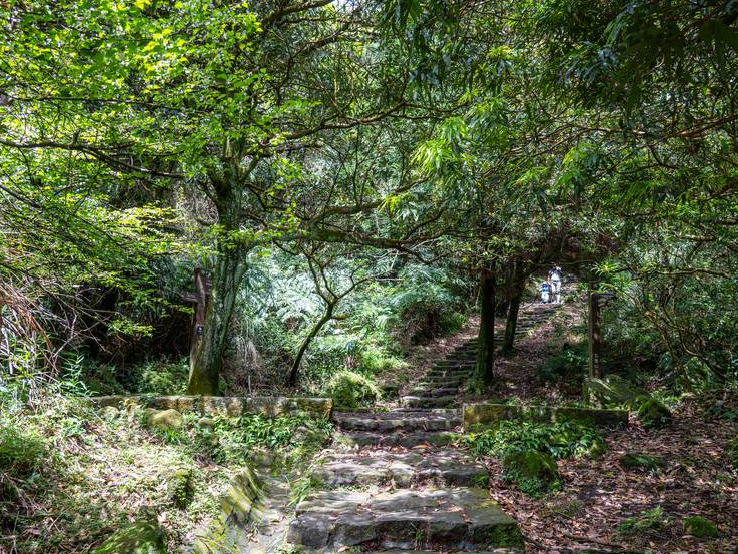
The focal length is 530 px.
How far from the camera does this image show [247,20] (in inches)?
175

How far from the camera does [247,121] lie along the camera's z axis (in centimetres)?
582

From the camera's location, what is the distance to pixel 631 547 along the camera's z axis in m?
3.77

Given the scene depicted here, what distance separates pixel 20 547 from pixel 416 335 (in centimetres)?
1188

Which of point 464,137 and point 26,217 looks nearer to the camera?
point 26,217

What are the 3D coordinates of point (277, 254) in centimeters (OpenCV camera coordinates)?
(-200, -47, 1177)

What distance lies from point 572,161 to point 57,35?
3681 millimetres

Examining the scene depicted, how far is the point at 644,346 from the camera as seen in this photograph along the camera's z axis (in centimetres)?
1097

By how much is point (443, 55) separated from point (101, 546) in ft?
12.8

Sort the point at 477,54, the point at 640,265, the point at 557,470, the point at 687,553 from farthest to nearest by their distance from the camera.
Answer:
the point at 640,265, the point at 557,470, the point at 477,54, the point at 687,553

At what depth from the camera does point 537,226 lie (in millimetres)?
8595

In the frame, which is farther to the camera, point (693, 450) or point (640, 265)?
point (640, 265)

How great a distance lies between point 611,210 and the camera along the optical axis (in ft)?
20.6

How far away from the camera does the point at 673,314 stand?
7060mm

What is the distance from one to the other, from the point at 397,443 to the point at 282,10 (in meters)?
5.42

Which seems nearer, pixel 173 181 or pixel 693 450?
pixel 693 450

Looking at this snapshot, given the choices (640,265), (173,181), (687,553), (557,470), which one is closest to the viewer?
(687,553)

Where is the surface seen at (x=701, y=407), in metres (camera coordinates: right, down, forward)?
(4.37, 1.71, 6.77)

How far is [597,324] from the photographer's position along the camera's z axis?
358 inches

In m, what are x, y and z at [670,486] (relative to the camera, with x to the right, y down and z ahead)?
(2.81, 1.95, 4.79)

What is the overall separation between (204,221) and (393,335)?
6462 millimetres

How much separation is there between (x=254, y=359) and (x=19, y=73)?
23.2ft

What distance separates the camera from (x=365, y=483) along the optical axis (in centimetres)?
513
